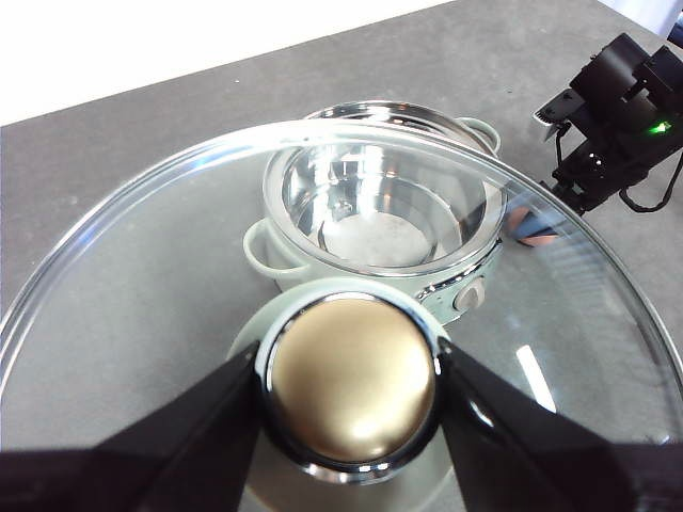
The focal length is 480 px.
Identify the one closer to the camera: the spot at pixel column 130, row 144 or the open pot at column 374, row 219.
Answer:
The closer one is the open pot at column 374, row 219.
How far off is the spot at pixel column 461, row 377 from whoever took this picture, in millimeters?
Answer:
Estimated at 104mm.
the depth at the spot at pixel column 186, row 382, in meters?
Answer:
It's 0.480m away.
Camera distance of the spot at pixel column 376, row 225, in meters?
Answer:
Its depth is about 0.481m.
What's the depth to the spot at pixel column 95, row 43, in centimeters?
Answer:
Roughly 68.5cm from the viewpoint.
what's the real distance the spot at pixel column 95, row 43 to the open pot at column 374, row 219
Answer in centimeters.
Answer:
Roughly 50.6cm in a straight line.
